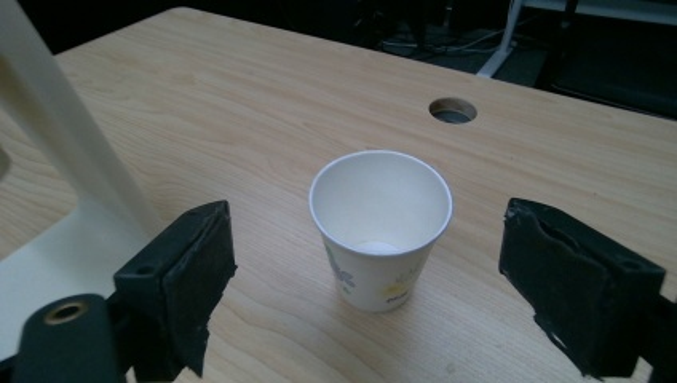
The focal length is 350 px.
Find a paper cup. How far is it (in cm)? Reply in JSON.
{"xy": [380, 229], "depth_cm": 23.3}
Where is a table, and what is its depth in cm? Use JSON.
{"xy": [451, 109], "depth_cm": 38.3}
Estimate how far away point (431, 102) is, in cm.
38.0
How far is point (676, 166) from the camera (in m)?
0.298
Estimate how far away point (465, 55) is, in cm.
184.5
